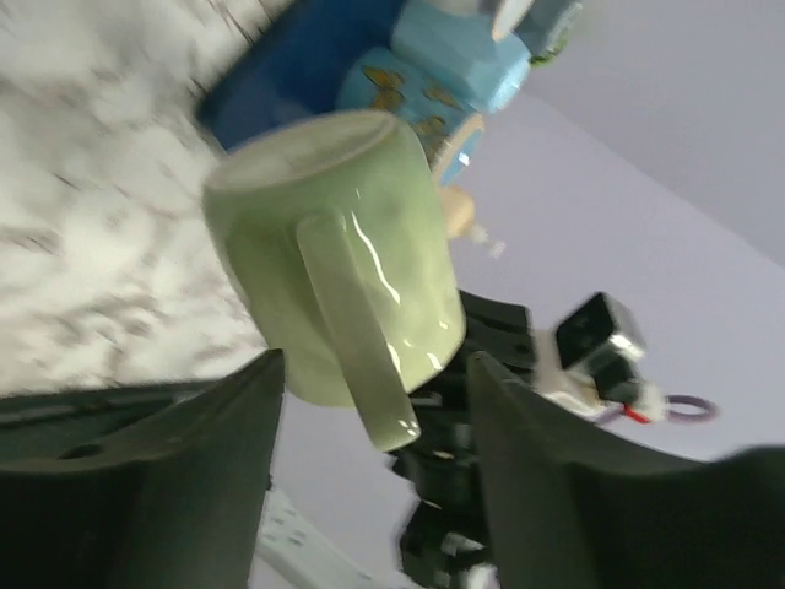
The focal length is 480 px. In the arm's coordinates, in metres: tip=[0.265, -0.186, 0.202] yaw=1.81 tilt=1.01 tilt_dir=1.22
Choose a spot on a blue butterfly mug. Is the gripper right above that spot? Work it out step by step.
Blue butterfly mug: pixel (385, 82)
Spot straight below the gripper: (292, 297)
Error right in the picture ≈ 0.197 m
Error up in the picture ≈ -0.209 m (measured in the arm's xy plane; from this camera angle, the point appears above the landing spot)
Picture right, in the arm's axes = (cos(yaw), sin(yaw)) = (cos(1.81), sin(1.81)) = (-0.237, 0.972)
Picture up, in the arm's axes = (-sin(yaw), cos(yaw)) = (-0.972, -0.237)
Move = error right × picture right + error up × picture up = 0.197 × (-0.237, 0.972) + (-0.209) × (-0.972, -0.237) = (0.156, 0.241) m
Goal = tip + move = (0.265, -0.186) + (0.156, 0.241) = (0.421, 0.055) m
Distance to move = √(0.156² + 0.241²) = 0.287 m
Lined up (within 0.02 m)? 0.287 ≥ 0.02, so no
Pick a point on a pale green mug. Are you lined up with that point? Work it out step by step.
Pale green mug: pixel (323, 211)
Spot straight below the gripper: (292, 297)
Error right in the picture ≈ 0.025 m
Error up in the picture ≈ 0.018 m
Picture right, in the arm's axes = (cos(yaw), sin(yaw)) = (cos(1.81), sin(1.81)) = (-0.237, 0.972)
Picture up, in the arm's axes = (-sin(yaw), cos(yaw)) = (-0.972, -0.237)
Move = error right × picture right + error up × picture up = 0.025 × (-0.237, 0.972) + 0.018 × (-0.972, -0.237) = (-0.023, 0.020) m
Goal = tip + move = (0.265, -0.186) + (-0.023, 0.020) = (0.242, -0.166) m
Distance to move = √((-0.023)² + 0.020²) = 0.030 m
Lined up (within 0.02 m)? 0.030 ≥ 0.02, so no
